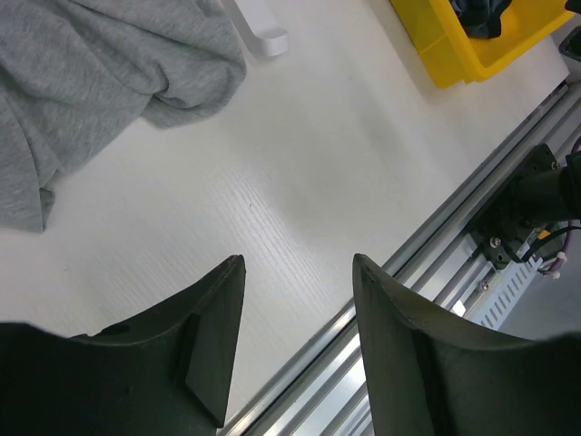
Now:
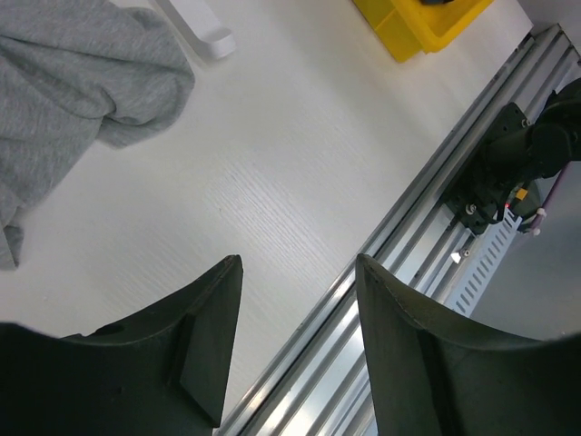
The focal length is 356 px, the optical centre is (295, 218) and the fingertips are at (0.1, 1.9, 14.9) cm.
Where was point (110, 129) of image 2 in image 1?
[156, 108]
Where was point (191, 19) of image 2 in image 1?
[248, 14]
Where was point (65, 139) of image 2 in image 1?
[112, 111]
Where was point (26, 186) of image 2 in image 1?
[66, 151]
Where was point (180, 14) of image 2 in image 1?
[239, 8]
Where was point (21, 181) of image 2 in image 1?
[62, 145]
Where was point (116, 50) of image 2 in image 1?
[177, 31]
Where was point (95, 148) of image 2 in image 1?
[138, 125]
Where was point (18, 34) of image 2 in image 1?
[86, 2]
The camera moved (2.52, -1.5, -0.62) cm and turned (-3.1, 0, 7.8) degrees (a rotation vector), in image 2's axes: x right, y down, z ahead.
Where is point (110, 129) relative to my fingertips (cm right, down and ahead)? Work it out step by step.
Match in image 1: (156, 108)
Lens distortion: small
Without the rotation = (156, 108) rotated by (3.1, 0, -7.8) degrees = (138, 107)
Shift in x = 138 - 110 = 28 px
Pixels from centre = 138 - 295 = -157 px
Depth = (focal length × move right - pixels from centre × move ahead) / shift = (356 × 2.52 - (-157) × (-0.62)) / 28 = (897.12 - 97.34) / 28 = 799.78 / 28 = 28.6 cm
Right of the camera = (x - centre x) × depth / focal length = (110 - 295) × 28.6 / 356 = -14.9 cm
Down from the camera = (y - centre y) × depth / focal length = (129 - 218) × 28.6 / 356 = -7.2 cm
From the fingertips = (right, down, depth) - fingertips = (-14.9, -7.2, 28.6) - (0.1, 1.9, 14.9) = (-15.0, -9.1, 13.7) cm
Between the fingers? no
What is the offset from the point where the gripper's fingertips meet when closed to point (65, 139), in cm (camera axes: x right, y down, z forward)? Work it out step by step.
Match in image 1: (112, 111)
Lens distortion: small
Without the rotation = (112, 111) rotated by (3.1, 0, -7.8) degrees = (95, 116)
Shift in x = 95 - 65 = 30 px
Pixels from centre = 95 - 295 = -200 px
Depth = (focal length × move right - pixels from centre × move ahead) / shift = (356 × 2.52 - (-200) × (-0.62)) / 30 = (897.12 - 124) / 30 = 773.12 / 30 = 25.8 cm
Right of the camera ≈ -16.9 cm
Down from the camera ≈ -5.8 cm
From the fingertips = (right, down, depth) - fingertips = (-16.9, -5.8, 25.8) - (0.1, 1.9, 14.9) = (-17.0, -7.7, 10.9) cm
Between the fingers? no
